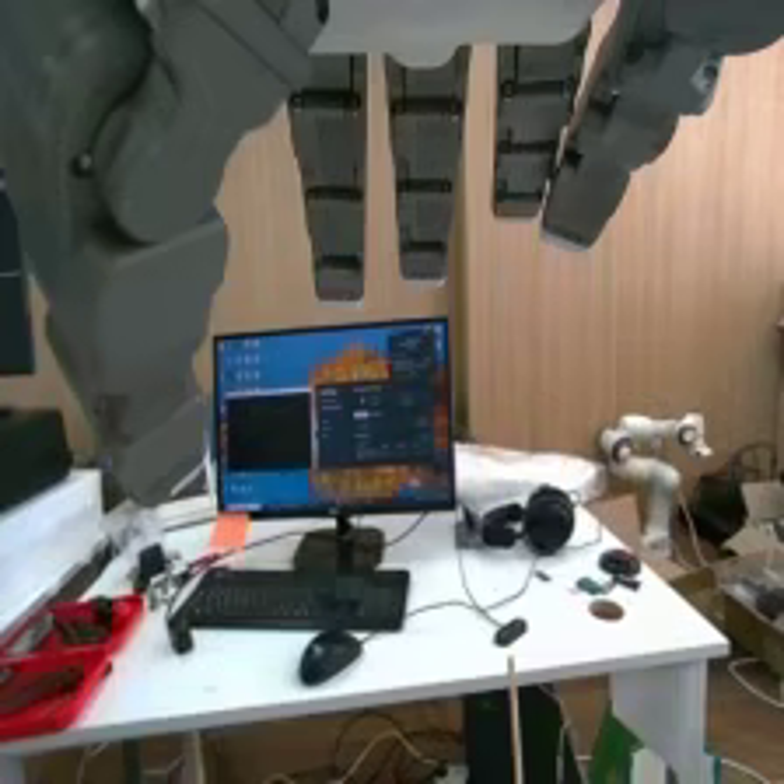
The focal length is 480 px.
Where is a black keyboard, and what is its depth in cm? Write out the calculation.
Pixel: (225, 596)
Edges: (190, 598), (404, 598)
Apparent size = 404 - 190 = 214 px
Physical size ~ 41.7 cm
Depth = focal length * physical size / apparent size = 480 * 41.7 / 214 = 93.5 cm
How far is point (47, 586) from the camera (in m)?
1.059
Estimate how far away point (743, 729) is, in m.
1.650
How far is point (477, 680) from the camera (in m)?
0.728
